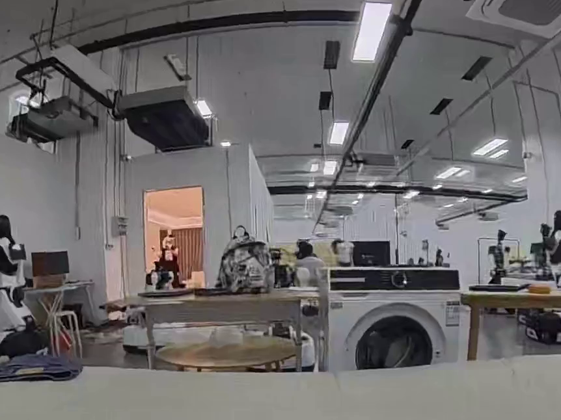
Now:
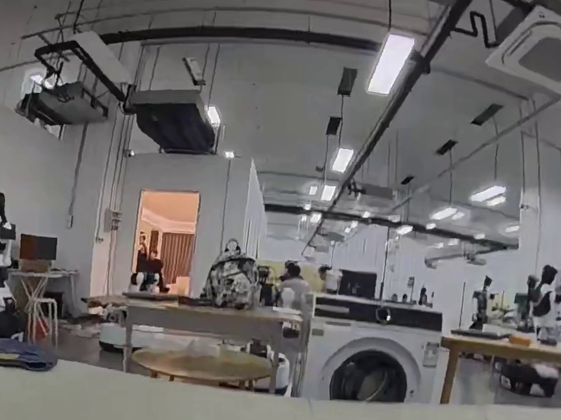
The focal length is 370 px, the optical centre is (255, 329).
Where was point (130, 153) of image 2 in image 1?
[127, 158]
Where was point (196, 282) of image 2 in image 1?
[210, 273]
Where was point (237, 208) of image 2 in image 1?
[242, 195]
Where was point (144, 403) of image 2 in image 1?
[171, 397]
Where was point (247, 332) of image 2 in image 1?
[267, 315]
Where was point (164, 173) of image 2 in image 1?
[163, 172]
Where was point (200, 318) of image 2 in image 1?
[218, 308]
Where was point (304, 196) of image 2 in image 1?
[306, 174]
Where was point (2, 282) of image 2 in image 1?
[19, 302]
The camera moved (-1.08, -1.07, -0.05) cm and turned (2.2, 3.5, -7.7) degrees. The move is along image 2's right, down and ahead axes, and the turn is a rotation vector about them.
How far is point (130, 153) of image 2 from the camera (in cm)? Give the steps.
In image 1: (127, 158)
Lens distortion: too large to triangulate
Depth by eye ≈ 624.5 cm
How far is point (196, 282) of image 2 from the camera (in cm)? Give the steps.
In image 1: (210, 273)
Lens distortion: small
Without the rotation = (210, 273) rotated by (-2.2, -3.5, 7.7) degrees = (194, 280)
Parallax in x = 194 - 196 = -2 px, too small to triangulate
Depth by eye ≈ 647.3 cm
